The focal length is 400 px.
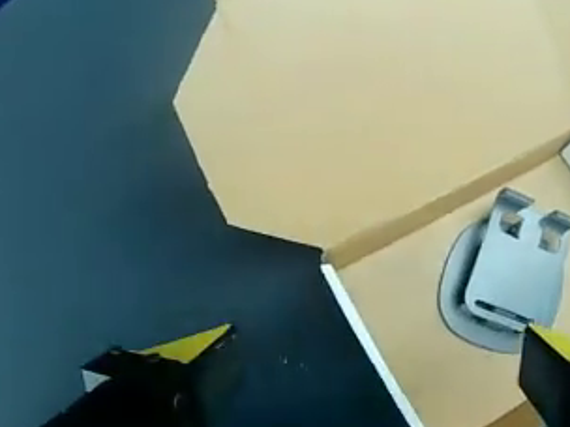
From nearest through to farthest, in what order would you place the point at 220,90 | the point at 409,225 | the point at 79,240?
the point at 220,90 → the point at 409,225 → the point at 79,240

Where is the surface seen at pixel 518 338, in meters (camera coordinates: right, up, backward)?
(0.146, -0.084, -0.214)

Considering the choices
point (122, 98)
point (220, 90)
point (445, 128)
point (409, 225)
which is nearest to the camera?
point (220, 90)

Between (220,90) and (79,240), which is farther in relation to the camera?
(79,240)

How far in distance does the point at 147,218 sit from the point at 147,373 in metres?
0.206

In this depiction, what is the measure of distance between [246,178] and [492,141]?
0.466 ft

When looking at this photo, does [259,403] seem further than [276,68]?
Yes

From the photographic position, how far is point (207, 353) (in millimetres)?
102

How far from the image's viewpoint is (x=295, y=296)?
24.5cm

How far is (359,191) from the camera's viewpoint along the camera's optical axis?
200 mm

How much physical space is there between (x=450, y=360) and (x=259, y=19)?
0.223 meters

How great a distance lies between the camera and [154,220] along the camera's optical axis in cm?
27.3

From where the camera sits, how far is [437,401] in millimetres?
213

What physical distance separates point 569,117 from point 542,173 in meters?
0.049

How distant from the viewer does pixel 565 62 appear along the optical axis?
19.2 centimetres

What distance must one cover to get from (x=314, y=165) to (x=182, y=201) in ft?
0.393

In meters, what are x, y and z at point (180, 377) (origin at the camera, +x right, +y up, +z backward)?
(-0.025, -0.037, -0.084)

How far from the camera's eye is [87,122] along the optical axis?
1.008 ft

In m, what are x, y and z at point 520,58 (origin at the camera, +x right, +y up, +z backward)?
(0.136, 0.093, -0.191)

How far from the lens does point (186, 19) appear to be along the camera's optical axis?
12.63 inches

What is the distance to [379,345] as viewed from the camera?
0.750 ft

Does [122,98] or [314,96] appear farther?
[122,98]

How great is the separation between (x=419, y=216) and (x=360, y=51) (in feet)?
0.335
